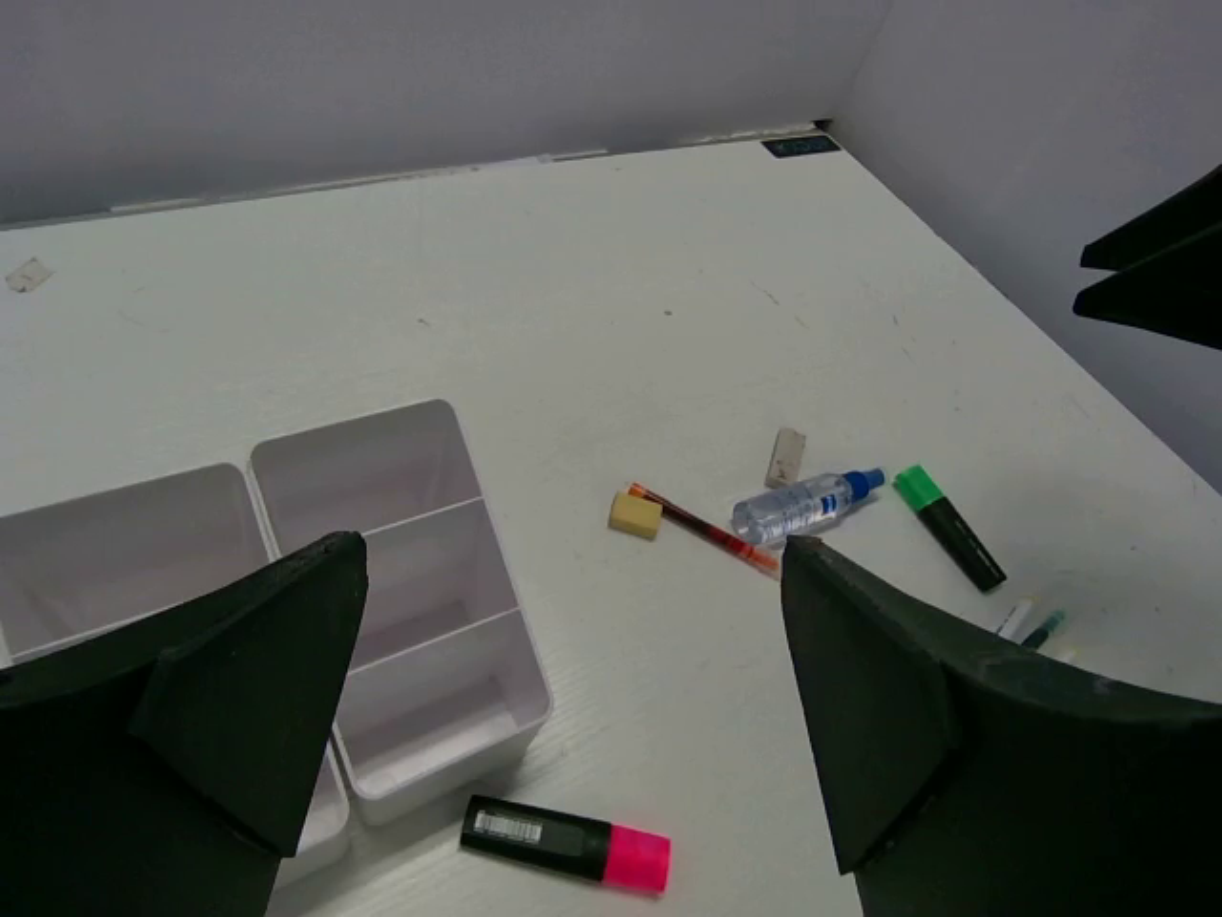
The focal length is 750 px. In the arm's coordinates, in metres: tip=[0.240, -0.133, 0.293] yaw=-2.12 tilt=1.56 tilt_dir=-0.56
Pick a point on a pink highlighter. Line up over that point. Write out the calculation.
Pink highlighter: at (613, 854)
Spot straight below the gripper: (444, 848)
Error right in the image ~ 0.082 m
Error up in the image ~ -0.002 m
Image right, in the arm's axes = (cos(yaw), sin(yaw)) = (cos(-2.12), sin(-2.12)) = (-0.522, -0.853)
Image up, in the arm's axes = (-sin(yaw), cos(yaw)) = (0.853, -0.522)
Move = error right * image right + error up * image up = 0.082 * (-0.522, -0.853) + (-0.002) * (0.853, -0.522) = (-0.045, -0.069) m
Goal = tip + move = (0.240, -0.133) + (-0.045, -0.069) = (0.195, -0.202) m
Length of the move = sqrt((-0.045)**2 + (-0.069)**2) = 0.082 m
Lined up to begin with (within 0.02 m)? 0.082 >= 0.02, so no
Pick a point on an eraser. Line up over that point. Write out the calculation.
Eraser: at (638, 516)
Spot straight below the gripper: (444, 848)
Error right in the image ~ 0.101 m
Error up in the image ~ 0.203 m
Image right, in the arm's axes = (cos(yaw), sin(yaw)) = (cos(-2.12), sin(-2.12)) = (-0.522, -0.853)
Image up, in the arm's axes = (-sin(yaw), cos(yaw)) = (0.853, -0.522)
Move = error right * image right + error up * image up = 0.101 * (-0.522, -0.853) + 0.203 * (0.853, -0.522) = (0.120, -0.192) m
Goal = tip + move = (0.240, -0.133) + (0.120, -0.192) = (0.360, -0.325) m
Length of the move = sqrt(0.120**2 + (-0.192)**2) = 0.226 m
Lined up to begin with (within 0.02 m)? 0.226 >= 0.02, so no
